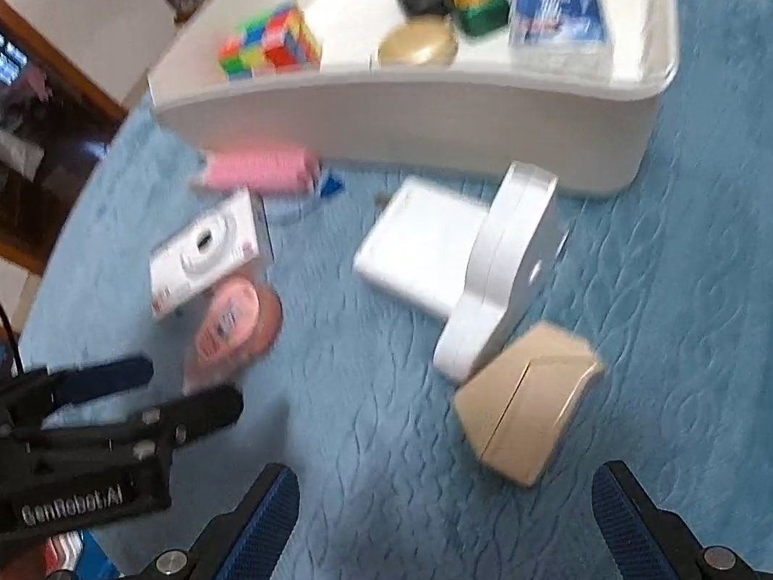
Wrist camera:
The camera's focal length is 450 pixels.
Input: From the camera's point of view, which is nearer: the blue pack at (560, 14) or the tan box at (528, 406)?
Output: tan box
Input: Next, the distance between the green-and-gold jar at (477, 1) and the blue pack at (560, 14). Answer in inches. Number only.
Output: 2.4
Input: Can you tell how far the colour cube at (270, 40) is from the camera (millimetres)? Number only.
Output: 226
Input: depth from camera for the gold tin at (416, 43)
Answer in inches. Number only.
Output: 9.5
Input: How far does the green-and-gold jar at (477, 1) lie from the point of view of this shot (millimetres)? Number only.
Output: 226
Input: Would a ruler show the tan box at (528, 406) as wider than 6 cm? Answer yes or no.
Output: no
